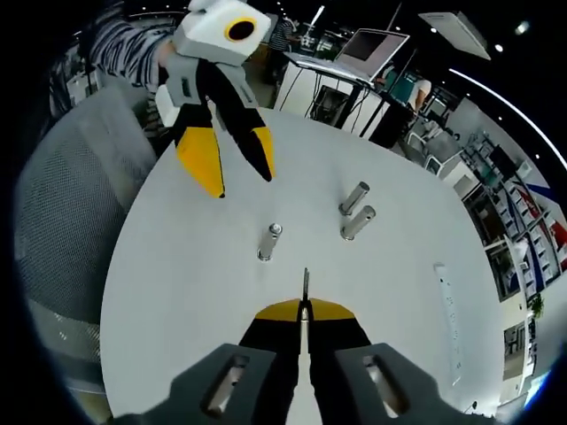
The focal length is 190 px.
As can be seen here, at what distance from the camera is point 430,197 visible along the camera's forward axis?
51.2cm

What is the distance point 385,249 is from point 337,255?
0.352ft

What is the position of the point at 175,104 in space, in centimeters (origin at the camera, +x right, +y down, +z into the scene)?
(-7.8, -7.4, 8.8)

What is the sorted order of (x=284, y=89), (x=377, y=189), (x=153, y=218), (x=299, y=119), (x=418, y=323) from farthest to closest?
(x=284, y=89) > (x=299, y=119) > (x=377, y=189) > (x=418, y=323) > (x=153, y=218)

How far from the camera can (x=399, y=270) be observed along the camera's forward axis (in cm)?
28.2

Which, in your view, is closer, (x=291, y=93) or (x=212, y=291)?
(x=212, y=291)

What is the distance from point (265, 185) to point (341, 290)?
7.66 inches

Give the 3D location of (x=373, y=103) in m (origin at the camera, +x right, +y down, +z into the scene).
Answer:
(0.818, -1.189, 1.576)

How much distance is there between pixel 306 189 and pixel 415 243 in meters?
0.26

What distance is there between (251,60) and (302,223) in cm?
525.8

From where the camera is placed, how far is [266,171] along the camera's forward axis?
0.497 feet

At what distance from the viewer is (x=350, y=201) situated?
0.30m

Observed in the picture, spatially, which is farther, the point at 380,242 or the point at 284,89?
the point at 284,89

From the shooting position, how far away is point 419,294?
10.47 inches

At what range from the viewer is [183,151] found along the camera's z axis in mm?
96

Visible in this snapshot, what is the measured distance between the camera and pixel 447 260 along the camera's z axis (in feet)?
1.16

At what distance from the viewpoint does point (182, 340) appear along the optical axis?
136 millimetres

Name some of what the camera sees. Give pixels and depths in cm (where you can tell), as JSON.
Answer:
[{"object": "cotter pin", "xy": [304, 287]}, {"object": "lone pin", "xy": [270, 242], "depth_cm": 19.0}]
